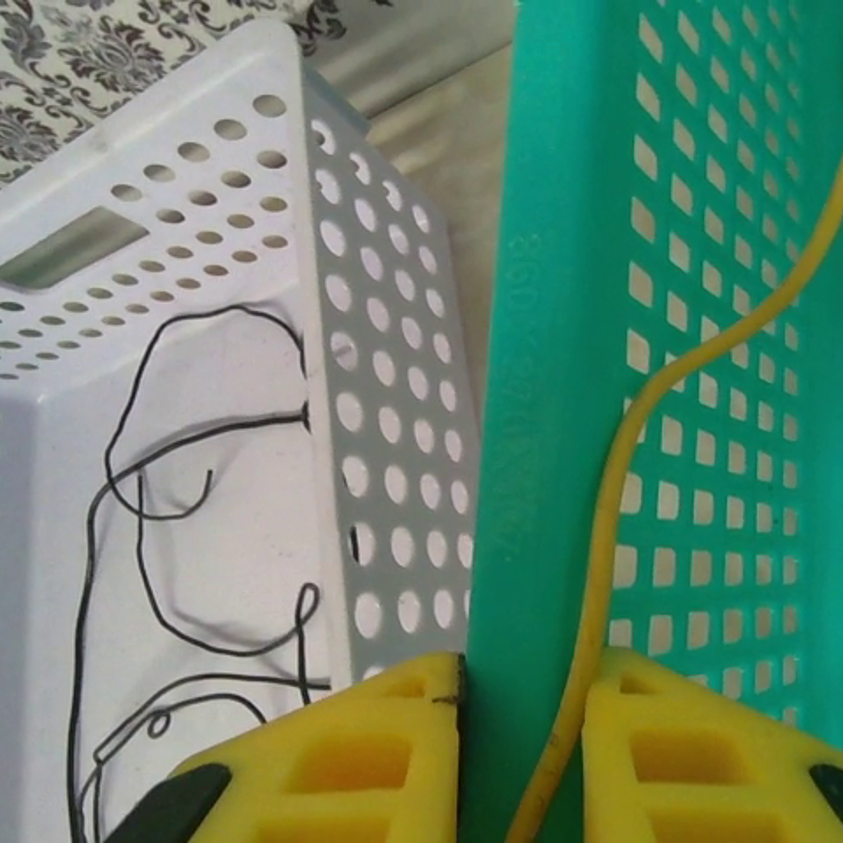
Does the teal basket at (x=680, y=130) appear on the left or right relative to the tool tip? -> Aligning the TCP with the teal basket at (x=680, y=130) requires a shift to the right.
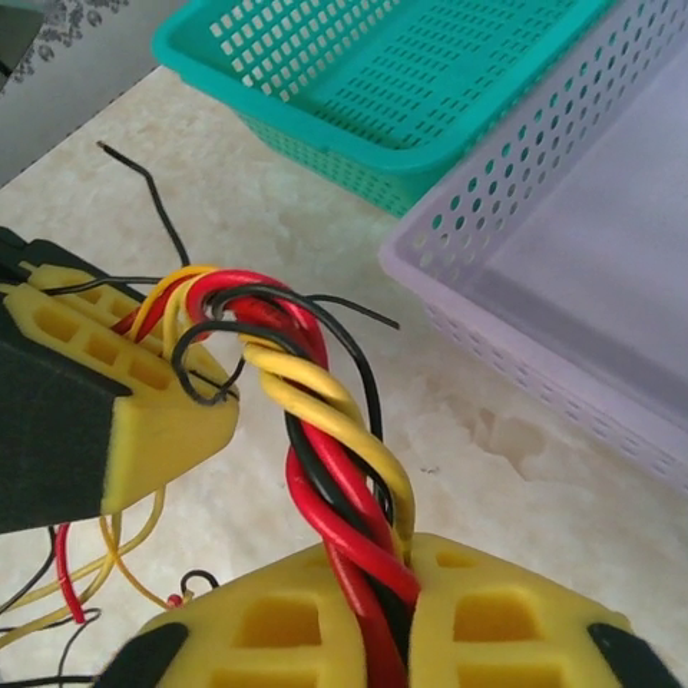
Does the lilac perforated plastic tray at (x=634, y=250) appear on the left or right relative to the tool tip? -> Aligning the TCP with the lilac perforated plastic tray at (x=634, y=250) requires a shift to the right.
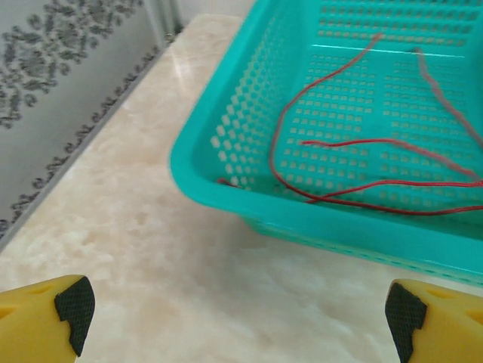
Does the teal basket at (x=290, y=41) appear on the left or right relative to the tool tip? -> Aligning the TCP with the teal basket at (x=290, y=41) requires a shift to the right.
